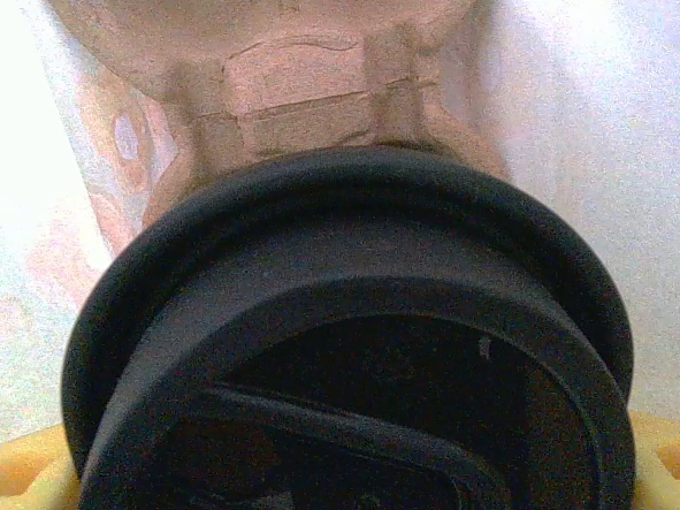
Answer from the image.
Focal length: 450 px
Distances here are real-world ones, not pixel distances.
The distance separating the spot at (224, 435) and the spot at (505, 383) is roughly four centimetres.
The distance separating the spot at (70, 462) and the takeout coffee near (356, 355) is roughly five centimetres.
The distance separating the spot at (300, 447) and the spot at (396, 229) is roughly four centimetres.
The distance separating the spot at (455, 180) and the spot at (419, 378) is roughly three centimetres.
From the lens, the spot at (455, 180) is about six centimetres away.
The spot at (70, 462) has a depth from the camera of seven centimetres.
